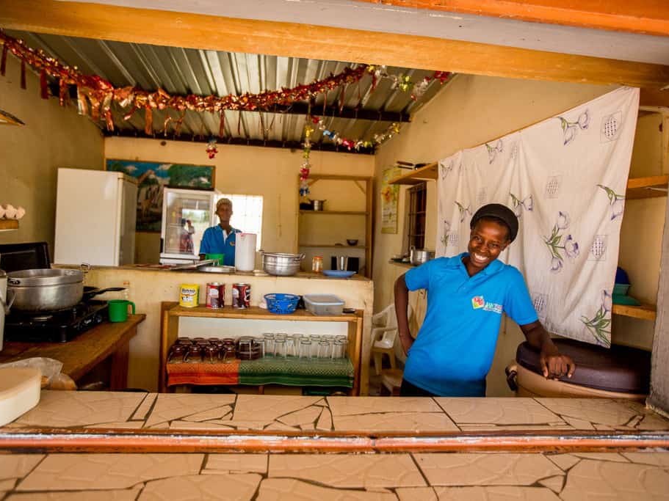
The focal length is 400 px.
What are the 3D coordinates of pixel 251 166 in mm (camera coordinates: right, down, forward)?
(-1424, -1431, 6797)

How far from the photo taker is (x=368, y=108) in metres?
4.89

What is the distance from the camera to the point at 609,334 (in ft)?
5.59

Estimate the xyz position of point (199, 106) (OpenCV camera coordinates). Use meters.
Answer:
(-1.27, -1.35, 3.72)

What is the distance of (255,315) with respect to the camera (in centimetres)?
269

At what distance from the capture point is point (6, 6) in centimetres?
101

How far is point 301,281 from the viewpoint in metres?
3.01

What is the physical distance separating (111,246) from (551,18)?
510 cm

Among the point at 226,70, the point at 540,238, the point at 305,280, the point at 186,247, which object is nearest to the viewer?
the point at 540,238

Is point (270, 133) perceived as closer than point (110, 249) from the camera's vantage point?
No

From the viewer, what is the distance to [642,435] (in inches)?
41.9

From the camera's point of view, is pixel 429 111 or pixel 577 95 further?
pixel 429 111

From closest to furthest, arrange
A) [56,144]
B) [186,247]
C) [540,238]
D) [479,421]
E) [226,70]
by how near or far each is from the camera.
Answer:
[479,421], [540,238], [226,70], [56,144], [186,247]

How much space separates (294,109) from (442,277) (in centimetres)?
340

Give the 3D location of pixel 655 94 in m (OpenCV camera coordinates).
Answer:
(1.21, -0.59, 1.55)

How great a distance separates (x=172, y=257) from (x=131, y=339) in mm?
3388

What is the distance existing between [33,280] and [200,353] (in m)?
1.08

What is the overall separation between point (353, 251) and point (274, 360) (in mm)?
4507

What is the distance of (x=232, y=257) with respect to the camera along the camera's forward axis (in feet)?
13.5

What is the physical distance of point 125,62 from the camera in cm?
379

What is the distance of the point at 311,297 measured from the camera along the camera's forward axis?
2910 millimetres

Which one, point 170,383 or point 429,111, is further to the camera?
point 429,111

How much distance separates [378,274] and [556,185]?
433cm
